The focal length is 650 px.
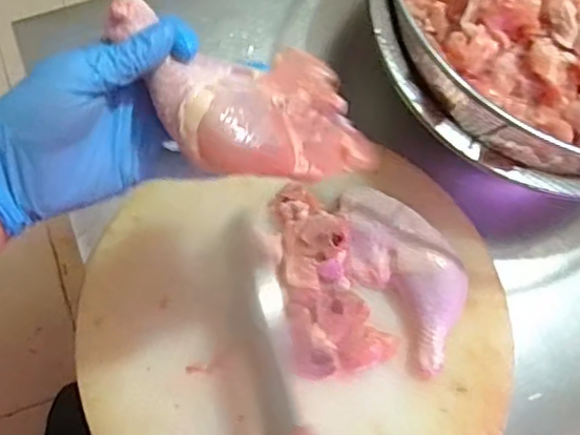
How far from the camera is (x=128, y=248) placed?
613 millimetres

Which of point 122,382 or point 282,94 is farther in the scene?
point 122,382

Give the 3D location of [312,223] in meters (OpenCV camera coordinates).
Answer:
(0.019, 0.004, 0.625)

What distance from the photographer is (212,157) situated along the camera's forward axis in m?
0.354

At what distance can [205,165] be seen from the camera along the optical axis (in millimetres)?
357

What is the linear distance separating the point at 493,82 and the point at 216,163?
35.4 cm

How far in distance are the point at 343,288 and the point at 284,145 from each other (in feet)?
0.910

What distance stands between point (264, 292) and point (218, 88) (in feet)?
0.782

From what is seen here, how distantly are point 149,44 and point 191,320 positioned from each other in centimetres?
33.8

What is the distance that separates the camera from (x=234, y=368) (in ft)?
2.020

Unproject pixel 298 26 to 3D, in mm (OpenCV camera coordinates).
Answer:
(8, -219, 727)

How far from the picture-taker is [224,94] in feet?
1.171

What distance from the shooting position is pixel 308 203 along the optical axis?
640mm

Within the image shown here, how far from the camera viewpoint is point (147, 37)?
0.342m

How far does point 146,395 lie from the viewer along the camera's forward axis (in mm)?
598

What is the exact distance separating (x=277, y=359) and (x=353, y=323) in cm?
10.7

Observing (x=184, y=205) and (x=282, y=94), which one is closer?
(x=282, y=94)

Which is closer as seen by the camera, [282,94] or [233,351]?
[282,94]

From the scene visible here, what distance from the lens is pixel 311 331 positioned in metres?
0.603

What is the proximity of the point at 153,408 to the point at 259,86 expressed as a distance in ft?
1.159

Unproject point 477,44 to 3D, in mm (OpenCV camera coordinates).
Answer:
(168, -158, 591)
